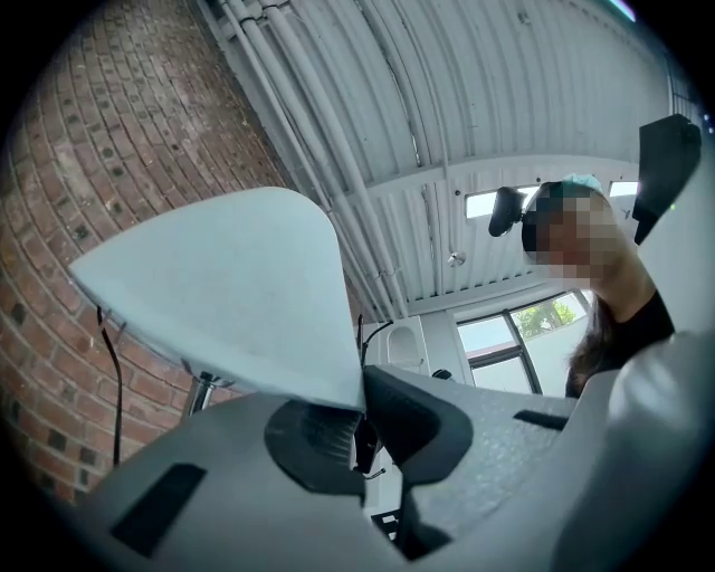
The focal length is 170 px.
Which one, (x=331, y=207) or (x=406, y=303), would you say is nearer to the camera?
(x=331, y=207)

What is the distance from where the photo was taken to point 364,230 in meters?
1.52

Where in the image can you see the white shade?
(222,292)

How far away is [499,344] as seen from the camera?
1.98 metres

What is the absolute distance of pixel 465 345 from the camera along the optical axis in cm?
220.5

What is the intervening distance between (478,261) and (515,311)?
1.24m

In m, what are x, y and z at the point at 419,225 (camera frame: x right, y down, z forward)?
(0.647, -0.627, 1.698)

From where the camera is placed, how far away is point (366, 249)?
4.845 ft

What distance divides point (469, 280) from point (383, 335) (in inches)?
74.66

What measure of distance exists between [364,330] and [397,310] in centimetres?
112.1

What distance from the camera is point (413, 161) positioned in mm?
1256

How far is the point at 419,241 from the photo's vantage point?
6.061 feet

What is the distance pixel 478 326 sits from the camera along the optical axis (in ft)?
7.53

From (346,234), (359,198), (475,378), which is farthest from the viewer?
(475,378)

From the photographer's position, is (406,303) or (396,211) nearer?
(396,211)

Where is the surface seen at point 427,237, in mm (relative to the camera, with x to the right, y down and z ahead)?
(772, -523, 1799)

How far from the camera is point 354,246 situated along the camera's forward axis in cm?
149.7

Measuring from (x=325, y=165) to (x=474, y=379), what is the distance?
2872 mm
